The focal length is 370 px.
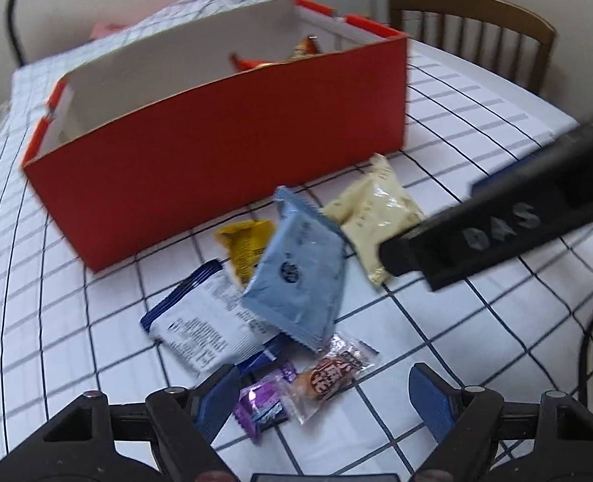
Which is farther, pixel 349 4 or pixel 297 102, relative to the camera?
pixel 349 4

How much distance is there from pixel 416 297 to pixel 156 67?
0.36m

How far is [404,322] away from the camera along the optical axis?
0.669ft

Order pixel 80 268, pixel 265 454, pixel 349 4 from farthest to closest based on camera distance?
pixel 349 4
pixel 80 268
pixel 265 454

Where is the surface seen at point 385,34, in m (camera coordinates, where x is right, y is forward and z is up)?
(0.066, 0.255, 0.164)

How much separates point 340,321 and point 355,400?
0.158 feet

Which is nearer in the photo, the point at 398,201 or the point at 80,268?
the point at 398,201

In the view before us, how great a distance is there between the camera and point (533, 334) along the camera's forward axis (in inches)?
7.24

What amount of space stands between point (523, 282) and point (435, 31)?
0.97 m

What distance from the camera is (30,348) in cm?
22.1

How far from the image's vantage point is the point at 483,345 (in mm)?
185

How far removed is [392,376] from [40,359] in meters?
0.24

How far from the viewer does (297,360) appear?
19.5 centimetres

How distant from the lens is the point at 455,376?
17.6cm

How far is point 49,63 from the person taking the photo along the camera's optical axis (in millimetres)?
700

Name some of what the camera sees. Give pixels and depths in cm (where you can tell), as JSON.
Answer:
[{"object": "purple candy", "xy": [263, 405], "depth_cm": 17.3}, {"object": "small yellow packet", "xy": [244, 244], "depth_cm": 22.2}, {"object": "light blue packet", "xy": [299, 280], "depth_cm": 19.3}, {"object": "clear-wrapped round snack", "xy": [332, 378]}]

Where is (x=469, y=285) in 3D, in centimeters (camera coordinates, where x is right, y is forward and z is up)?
(10.8, 21.4, -2.6)

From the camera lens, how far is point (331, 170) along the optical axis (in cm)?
29.8
